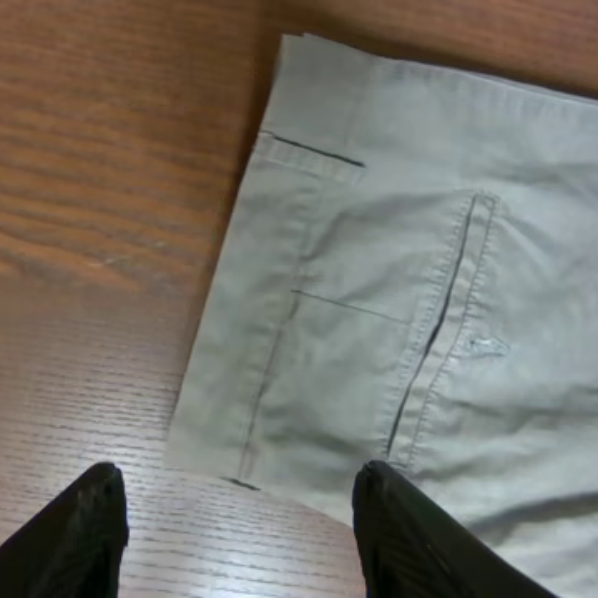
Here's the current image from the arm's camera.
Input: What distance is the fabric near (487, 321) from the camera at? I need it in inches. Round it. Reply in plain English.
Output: Measured from the camera, the fabric is 11 inches away.
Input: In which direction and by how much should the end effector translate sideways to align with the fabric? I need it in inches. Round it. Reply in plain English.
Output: The lateral move that lines the hand up with the fabric is 5 inches right.
